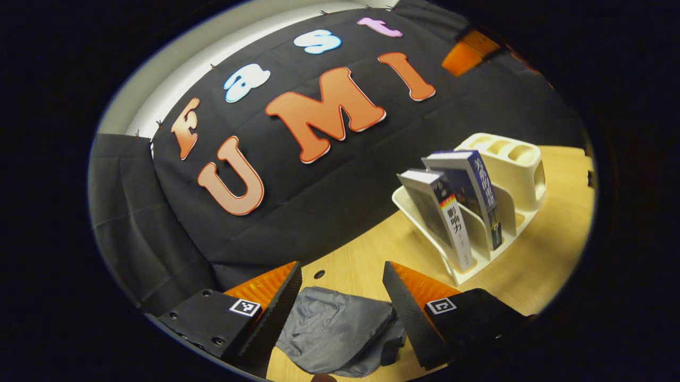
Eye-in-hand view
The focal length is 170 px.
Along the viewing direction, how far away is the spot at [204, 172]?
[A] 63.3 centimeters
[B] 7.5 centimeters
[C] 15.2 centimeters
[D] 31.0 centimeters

[A]

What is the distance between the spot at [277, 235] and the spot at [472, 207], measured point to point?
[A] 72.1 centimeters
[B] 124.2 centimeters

[A]

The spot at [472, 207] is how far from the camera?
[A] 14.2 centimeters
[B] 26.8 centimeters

[B]

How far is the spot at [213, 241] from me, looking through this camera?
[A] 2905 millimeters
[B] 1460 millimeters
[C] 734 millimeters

[C]

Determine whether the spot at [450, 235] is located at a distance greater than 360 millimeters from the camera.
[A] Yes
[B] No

[B]

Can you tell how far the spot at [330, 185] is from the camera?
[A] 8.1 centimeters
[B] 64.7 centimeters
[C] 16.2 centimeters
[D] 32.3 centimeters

[B]

